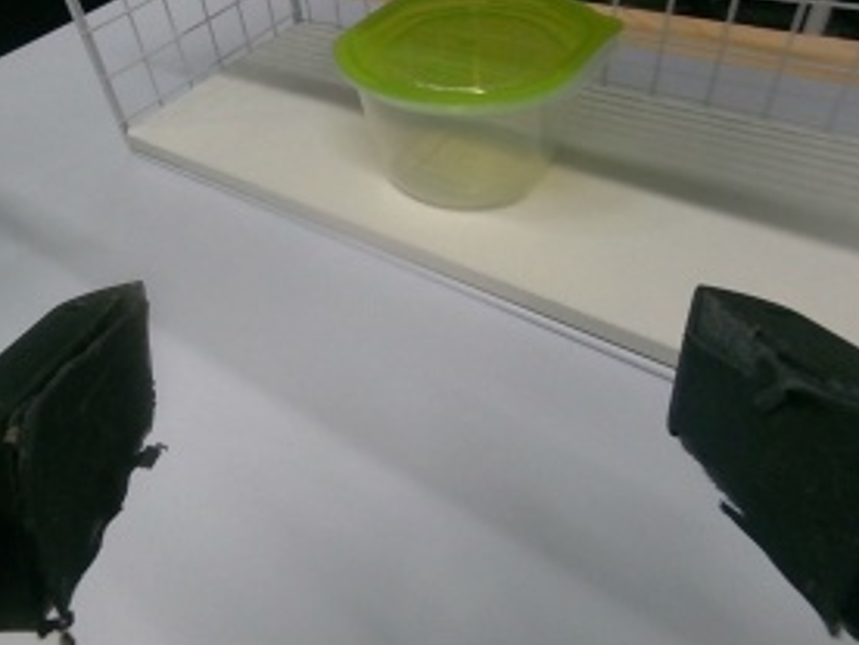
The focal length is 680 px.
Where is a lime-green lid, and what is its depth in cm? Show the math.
Pixel: (462, 48)
Endpoints: (337, 48), (602, 48)
Size in the image = 602 − 337 = 265 px
Physical size ≈ 10.3 cm
Distance = focal length × physical size / size in the image = 680 × 10.3 / 265 = 26.4 cm
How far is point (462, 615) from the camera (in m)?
0.189
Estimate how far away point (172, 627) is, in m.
0.196
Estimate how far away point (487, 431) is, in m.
0.230
